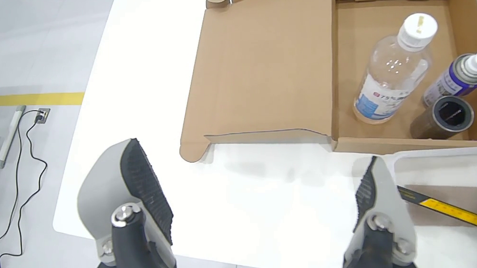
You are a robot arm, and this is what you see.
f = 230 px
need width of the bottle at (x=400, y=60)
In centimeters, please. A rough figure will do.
That'd be about 6 cm.
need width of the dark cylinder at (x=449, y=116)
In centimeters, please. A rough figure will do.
That'd be about 5 cm.
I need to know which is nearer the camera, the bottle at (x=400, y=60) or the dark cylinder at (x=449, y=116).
Looks like the bottle.
